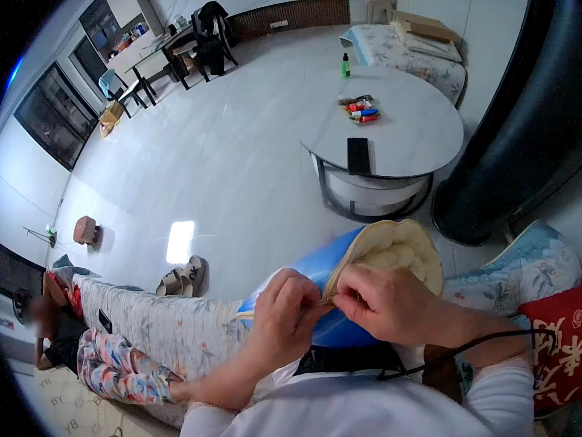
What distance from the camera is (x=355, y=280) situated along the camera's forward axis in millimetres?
198

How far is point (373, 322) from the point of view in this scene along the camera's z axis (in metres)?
0.181

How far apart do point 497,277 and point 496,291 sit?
0.070m

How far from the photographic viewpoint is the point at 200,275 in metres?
1.149

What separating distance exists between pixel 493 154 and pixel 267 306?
1.109 m

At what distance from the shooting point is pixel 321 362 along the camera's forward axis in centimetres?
36.8

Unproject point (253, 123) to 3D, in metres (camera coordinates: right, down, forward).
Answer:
(-0.324, -0.763, 1.677)

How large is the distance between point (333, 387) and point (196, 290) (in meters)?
1.061

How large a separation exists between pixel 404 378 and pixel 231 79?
274.1 centimetres

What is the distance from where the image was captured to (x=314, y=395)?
0.778 ft

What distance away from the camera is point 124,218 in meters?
2.027

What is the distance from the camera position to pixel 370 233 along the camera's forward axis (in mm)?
293

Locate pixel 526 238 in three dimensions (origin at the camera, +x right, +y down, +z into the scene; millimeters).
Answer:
(869, 65, 475)

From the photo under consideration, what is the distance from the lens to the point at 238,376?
236 mm

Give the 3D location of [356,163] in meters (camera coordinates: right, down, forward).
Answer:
(0.218, -0.187, 0.714)

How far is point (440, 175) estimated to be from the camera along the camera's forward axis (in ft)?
3.210

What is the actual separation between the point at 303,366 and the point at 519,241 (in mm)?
883
